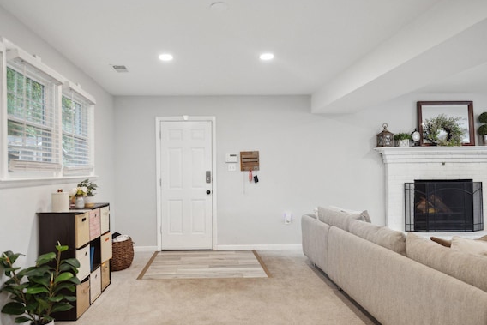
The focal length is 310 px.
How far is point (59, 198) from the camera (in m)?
2.730
